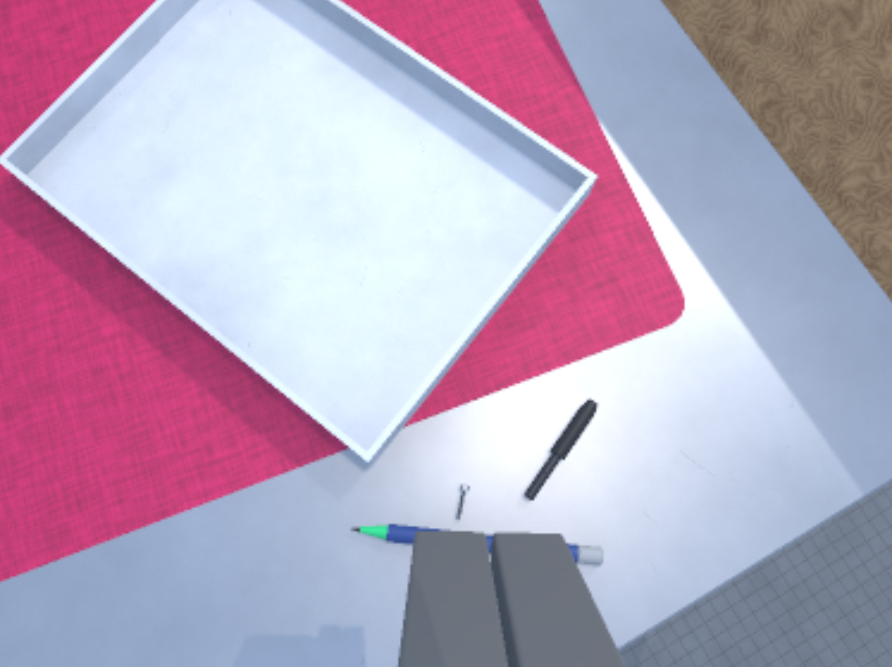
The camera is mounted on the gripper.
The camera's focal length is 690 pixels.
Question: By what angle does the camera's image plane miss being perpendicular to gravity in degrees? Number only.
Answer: 15

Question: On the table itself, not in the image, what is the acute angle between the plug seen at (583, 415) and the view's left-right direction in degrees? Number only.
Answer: 54

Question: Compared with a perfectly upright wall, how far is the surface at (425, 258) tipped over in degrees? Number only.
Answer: 90

